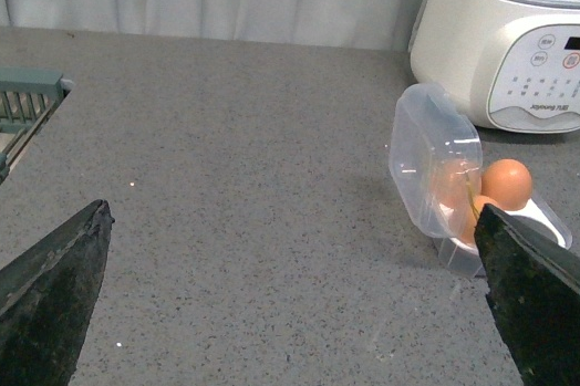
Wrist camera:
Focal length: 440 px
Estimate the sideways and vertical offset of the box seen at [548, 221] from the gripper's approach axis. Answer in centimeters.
right: 24.0, down: 17.8
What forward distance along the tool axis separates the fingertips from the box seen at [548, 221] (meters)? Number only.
0.200
